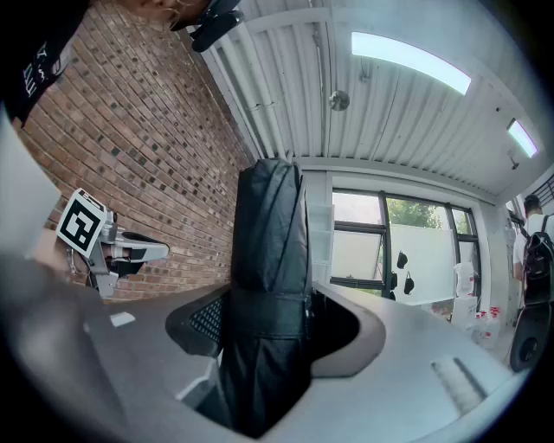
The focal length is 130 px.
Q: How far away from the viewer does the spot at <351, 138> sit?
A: 149.8 cm, roughly.
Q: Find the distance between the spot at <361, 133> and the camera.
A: About 137.9 cm.
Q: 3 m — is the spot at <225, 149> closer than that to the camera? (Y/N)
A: Y
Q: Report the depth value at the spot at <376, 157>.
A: About 163.3 cm.
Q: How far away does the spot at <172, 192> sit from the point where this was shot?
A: 75.4 cm from the camera.
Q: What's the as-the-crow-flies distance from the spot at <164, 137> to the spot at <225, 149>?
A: The distance is about 64.9 cm.
